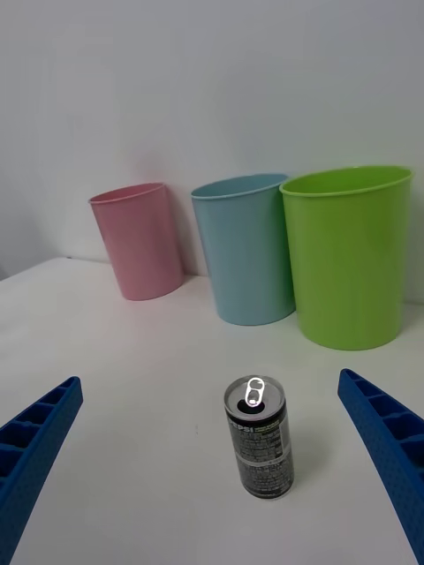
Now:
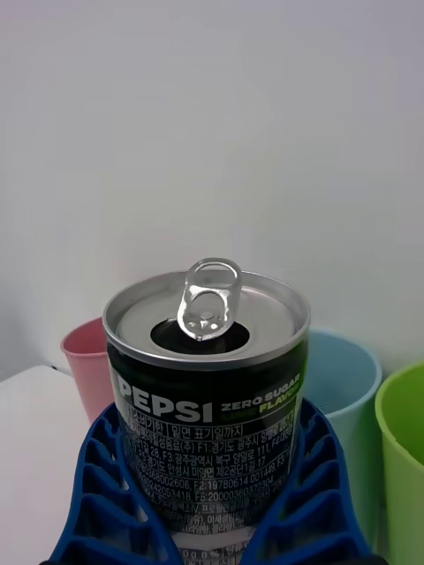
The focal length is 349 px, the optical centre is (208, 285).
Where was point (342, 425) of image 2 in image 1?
[264, 197]
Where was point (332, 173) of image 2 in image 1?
[266, 57]
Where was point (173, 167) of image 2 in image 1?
[162, 63]
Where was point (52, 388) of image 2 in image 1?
[71, 267]
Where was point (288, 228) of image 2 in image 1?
[241, 100]
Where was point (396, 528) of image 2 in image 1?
[290, 247]
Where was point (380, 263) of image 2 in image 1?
[296, 117]
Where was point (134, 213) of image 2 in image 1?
[134, 104]
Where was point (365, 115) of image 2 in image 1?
[284, 13]
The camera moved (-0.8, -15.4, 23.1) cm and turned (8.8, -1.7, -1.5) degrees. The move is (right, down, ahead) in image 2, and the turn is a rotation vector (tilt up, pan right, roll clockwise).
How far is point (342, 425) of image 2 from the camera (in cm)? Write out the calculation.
Match in image 1: (264, 197)
Lens distortion: small
Without the rotation = (264, 197) rotated by (-8.8, 1.7, 1.5) degrees = (275, 254)
Disparity in y = 254 - 425 = -171 px
Pixels from centre = 254 - 285 = -31 px
Depth = (focal length * move down - pixels from centre * move ahead) / disparity = (349 * (-15.4) - (-31) * 23.1) / (-171) = (-5374.6 - (-716.1)) / (-171) = -4658.5 / (-171) = 27.2 cm
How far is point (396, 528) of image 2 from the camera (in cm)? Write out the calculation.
Match in image 1: (290, 247)
Lens distortion: too large to triangulate
Depth ≈ 25.1 cm
